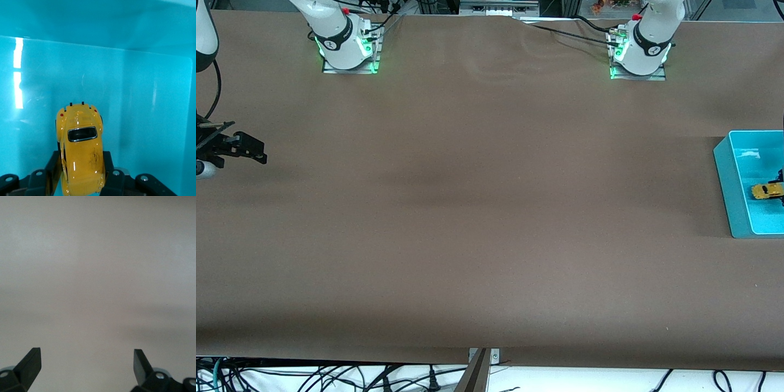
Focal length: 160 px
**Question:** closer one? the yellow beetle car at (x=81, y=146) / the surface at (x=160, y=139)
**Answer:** The yellow beetle car at (x=81, y=146)

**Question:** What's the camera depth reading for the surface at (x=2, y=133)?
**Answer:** 0.168 m

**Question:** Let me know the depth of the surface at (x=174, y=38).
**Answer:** 0.160 m

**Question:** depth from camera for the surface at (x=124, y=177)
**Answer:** 0.114 m

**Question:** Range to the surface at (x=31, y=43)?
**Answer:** 0.166 m

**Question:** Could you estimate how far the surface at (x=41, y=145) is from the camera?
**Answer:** 0.181 m

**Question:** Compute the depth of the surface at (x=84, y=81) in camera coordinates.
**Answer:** 0.186 m

